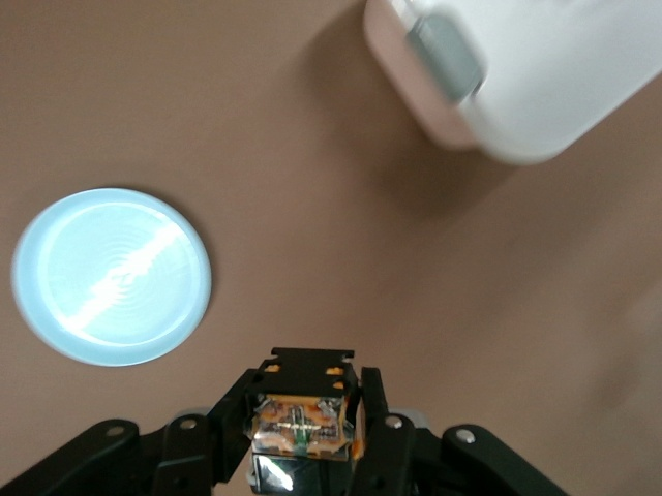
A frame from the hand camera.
Input: The point at (x=76, y=285) — depth (cm)?
Output: About 41.0 cm.
Input: Now find how far the switch seen at (x=447, y=57) is from the point at (x=76, y=285). Report lengths in cm.
Output: About 41.0 cm.
Input: Which is more close to camera, the point at (x=125, y=443) or the switch seen at (x=447, y=57)?
Output: The point at (x=125, y=443).
